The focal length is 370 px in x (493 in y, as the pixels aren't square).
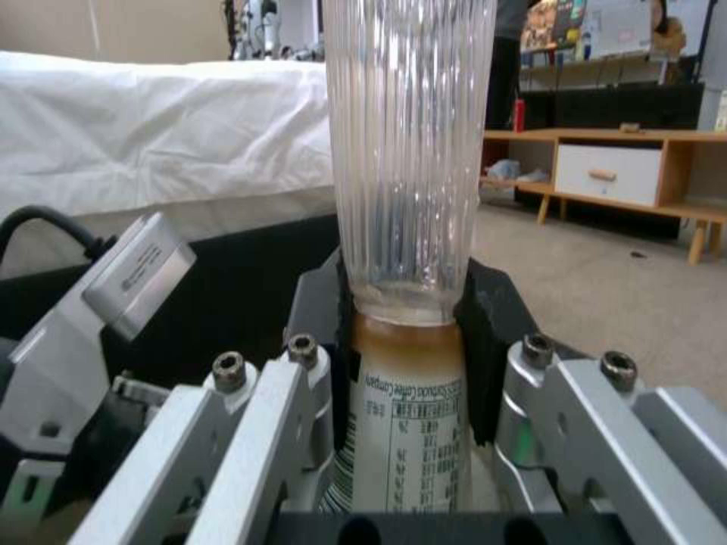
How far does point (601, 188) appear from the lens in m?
1.734

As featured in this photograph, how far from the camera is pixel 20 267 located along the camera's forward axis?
48.4cm

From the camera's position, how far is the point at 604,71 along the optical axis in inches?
111.75

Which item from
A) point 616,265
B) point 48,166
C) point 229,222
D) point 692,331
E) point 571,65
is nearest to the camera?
point 48,166

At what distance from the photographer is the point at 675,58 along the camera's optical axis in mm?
2726

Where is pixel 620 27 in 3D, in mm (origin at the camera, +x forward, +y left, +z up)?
(2592, -1775, 1241)

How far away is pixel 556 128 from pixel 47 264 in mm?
2297

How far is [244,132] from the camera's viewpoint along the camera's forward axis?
0.616 metres

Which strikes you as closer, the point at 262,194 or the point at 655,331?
the point at 262,194

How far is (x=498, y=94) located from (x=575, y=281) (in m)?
1.719

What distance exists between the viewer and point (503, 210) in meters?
2.319

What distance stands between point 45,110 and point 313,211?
0.404m

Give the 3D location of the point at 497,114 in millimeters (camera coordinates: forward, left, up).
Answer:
(2802, -991, 855)

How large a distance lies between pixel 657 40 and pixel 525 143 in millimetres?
1582

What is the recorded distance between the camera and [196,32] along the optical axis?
346.0 centimetres

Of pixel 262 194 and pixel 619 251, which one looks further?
pixel 619 251

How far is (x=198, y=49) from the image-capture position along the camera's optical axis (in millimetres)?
3499

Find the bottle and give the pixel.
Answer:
[410,152]
